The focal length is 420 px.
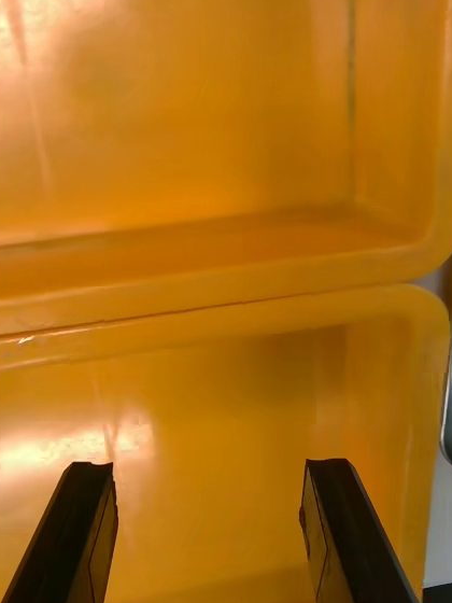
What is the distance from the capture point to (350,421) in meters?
0.274

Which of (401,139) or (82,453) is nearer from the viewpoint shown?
(401,139)

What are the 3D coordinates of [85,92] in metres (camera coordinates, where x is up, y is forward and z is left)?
(0.096, 0.187, 0.065)

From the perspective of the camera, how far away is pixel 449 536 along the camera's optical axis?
0.333 m

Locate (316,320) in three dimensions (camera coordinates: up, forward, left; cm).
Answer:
(-0.7, 17.3, -3.7)

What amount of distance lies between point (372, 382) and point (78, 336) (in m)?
0.157

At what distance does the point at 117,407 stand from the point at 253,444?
0.293 feet

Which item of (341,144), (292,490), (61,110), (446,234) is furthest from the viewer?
(292,490)

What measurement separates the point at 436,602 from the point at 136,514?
0.258m

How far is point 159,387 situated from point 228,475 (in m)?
0.082

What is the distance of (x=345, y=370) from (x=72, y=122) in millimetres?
205

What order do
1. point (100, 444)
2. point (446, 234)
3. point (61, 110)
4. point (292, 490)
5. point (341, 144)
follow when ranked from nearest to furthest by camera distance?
point (446, 234) → point (61, 110) → point (341, 144) → point (100, 444) → point (292, 490)

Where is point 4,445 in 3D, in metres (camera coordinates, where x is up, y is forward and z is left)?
(-0.085, 0.252, 0.132)

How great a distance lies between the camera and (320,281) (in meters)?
0.167

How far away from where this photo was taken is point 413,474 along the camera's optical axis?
0.214 m

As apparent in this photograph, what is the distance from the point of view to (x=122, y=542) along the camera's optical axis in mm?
292

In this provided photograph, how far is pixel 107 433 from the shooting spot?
25.8cm

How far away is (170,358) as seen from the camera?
24.5 centimetres

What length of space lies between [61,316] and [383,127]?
0.158 m

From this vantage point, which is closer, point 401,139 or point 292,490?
point 401,139

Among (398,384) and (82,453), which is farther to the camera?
(82,453)

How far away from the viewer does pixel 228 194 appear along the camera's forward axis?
8.41 inches

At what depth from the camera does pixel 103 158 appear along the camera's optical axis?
19.9 cm
